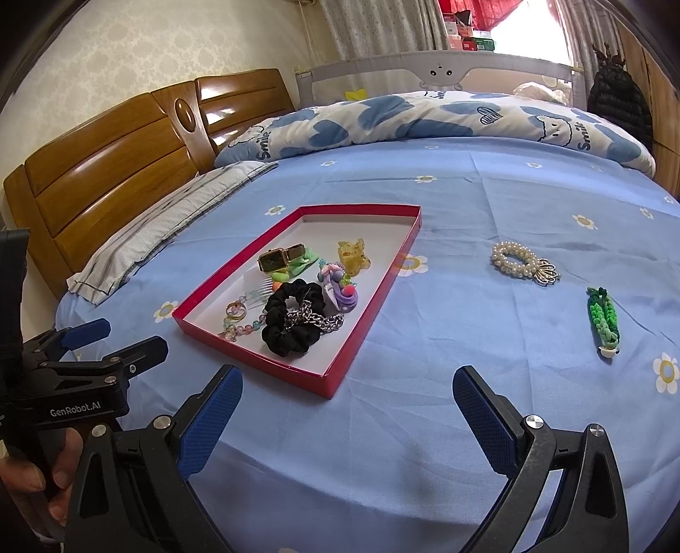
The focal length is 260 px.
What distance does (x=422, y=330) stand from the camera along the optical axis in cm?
21.1

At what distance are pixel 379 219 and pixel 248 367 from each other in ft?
0.916

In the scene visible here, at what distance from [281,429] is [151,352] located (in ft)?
0.338

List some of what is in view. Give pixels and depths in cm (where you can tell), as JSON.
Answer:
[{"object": "silver chain", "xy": [316, 320]}, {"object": "pearl bracelet", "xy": [516, 257]}, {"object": "gold watch", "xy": [276, 258], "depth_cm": 29.0}, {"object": "grey bed rail", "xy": [425, 72]}, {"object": "red-rimmed tray", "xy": [384, 280], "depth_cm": 23.6}, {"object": "black scrunchie", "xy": [289, 323], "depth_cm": 22.3}]

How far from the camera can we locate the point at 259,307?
0.273 m

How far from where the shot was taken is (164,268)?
429 millimetres

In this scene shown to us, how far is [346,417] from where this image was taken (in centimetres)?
16.2

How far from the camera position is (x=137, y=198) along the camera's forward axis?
0.725m

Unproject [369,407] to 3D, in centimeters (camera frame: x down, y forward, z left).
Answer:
(7.8, 16.5, -1.6)

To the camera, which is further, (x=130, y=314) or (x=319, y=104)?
(x=319, y=104)

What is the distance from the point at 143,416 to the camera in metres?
0.177

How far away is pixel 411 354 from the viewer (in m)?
0.194

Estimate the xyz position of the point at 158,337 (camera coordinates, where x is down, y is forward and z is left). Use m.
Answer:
(0.030, 0.143, 0.127)

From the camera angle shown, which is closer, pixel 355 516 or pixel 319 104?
pixel 355 516

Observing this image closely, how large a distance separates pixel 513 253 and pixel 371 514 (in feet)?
0.979

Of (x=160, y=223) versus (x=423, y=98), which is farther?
(x=423, y=98)

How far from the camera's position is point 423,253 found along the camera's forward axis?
29.9 centimetres

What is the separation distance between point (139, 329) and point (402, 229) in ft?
1.323
